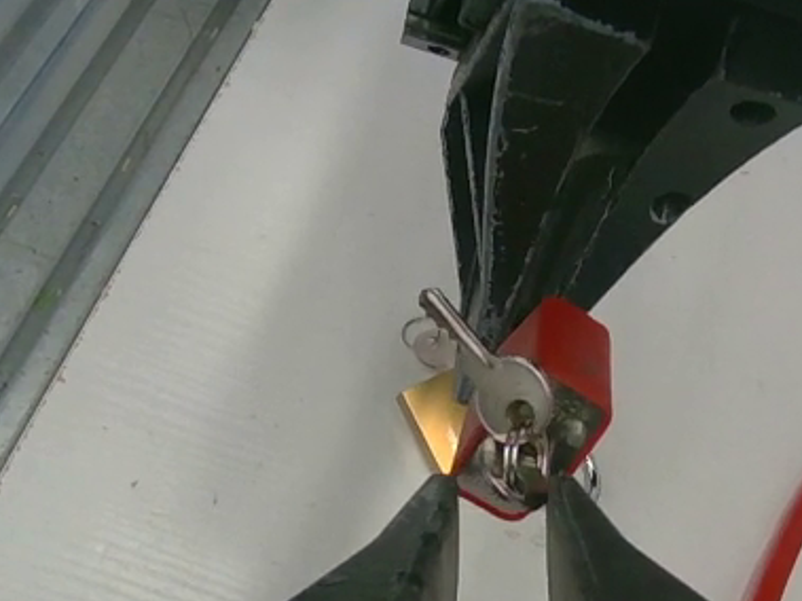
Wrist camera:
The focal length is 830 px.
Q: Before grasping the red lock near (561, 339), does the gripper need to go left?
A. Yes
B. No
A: B
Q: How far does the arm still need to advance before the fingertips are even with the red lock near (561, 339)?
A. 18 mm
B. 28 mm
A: B
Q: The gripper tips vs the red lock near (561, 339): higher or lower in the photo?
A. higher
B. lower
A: B
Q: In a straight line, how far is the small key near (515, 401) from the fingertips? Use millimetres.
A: 17 mm
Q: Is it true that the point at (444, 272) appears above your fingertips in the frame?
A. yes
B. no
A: A
